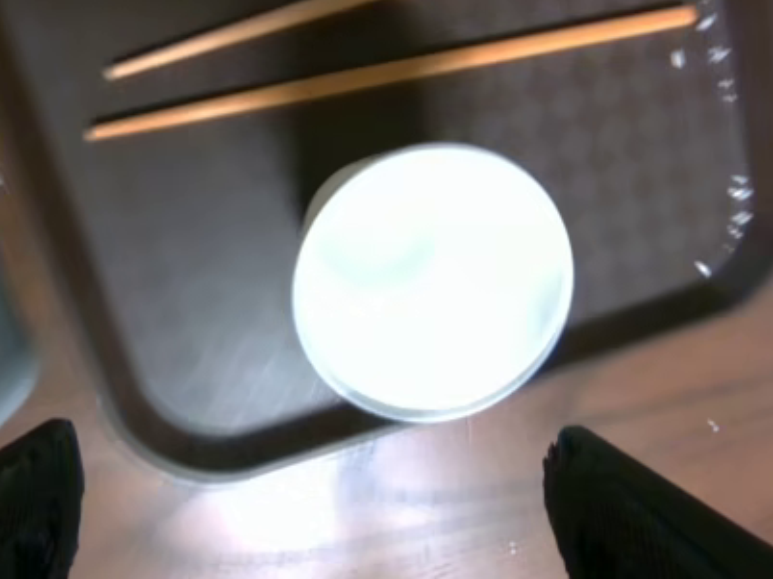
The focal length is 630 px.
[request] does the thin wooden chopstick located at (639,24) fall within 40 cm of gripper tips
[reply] yes
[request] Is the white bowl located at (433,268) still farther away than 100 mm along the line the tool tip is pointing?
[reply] no
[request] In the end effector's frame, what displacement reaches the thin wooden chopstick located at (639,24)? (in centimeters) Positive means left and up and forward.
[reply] -12.9, 3.8, 18.9
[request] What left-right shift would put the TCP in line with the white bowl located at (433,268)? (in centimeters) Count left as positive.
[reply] -3.2
